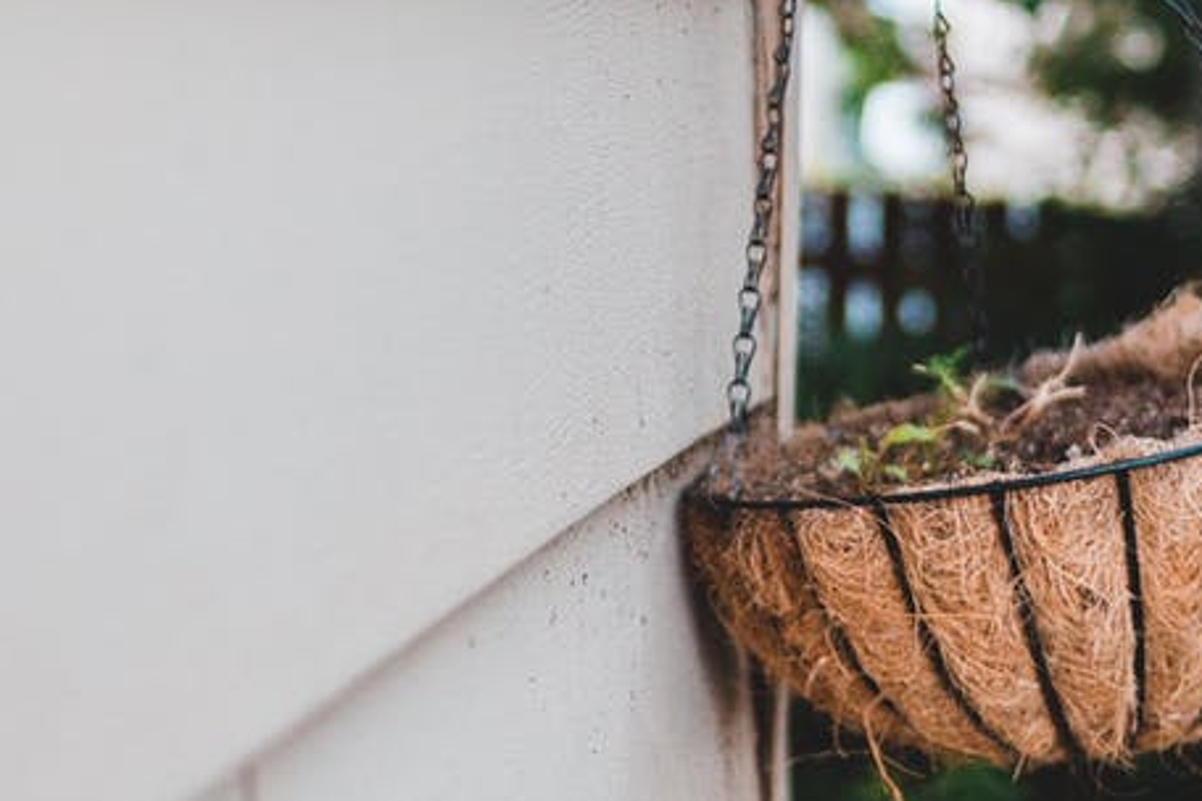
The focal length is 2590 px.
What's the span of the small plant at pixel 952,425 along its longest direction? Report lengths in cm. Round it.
Best guess, 12 centimetres.
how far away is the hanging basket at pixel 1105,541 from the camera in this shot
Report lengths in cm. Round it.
Looks like 98 centimetres.
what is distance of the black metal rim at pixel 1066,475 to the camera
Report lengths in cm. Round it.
97 centimetres.
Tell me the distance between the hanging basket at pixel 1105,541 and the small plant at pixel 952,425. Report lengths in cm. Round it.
Straight line: 22 centimetres.
